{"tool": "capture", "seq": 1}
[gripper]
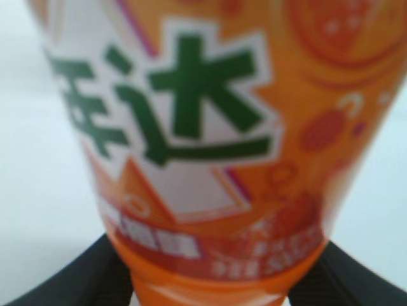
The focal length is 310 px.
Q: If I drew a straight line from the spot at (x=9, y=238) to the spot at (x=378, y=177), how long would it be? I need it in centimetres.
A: 23.1 cm
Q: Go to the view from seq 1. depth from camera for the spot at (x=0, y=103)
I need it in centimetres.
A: 26.2 cm
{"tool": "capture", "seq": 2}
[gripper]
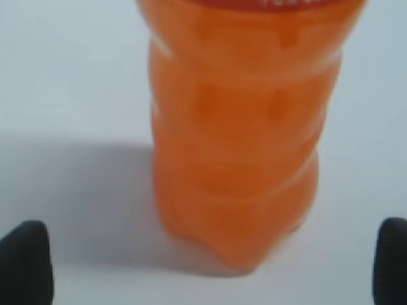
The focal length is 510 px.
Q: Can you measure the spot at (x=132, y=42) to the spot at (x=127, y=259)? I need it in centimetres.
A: 12.2 cm
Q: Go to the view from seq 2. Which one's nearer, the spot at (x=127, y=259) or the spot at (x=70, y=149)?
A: The spot at (x=127, y=259)
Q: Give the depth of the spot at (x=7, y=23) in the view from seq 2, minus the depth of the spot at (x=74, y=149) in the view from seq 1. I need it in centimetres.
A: 3.5 cm
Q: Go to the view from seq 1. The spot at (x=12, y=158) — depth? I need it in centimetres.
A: 21.8 cm
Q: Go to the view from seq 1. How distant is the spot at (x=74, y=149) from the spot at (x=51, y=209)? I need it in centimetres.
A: 5.2 cm
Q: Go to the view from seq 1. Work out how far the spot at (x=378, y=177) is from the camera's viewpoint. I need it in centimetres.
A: 21.5 cm
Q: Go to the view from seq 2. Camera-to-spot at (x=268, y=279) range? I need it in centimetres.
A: 17.5 cm
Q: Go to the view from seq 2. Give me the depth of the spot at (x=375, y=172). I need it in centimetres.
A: 20.6 cm
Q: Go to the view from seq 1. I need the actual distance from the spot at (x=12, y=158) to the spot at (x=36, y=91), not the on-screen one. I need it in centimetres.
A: 8.2 cm
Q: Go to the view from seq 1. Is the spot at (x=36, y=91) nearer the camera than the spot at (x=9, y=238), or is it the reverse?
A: The spot at (x=9, y=238)
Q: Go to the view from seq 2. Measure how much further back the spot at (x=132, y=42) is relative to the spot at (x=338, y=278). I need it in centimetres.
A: 8.0 cm
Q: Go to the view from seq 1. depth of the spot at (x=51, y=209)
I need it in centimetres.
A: 18.9 cm
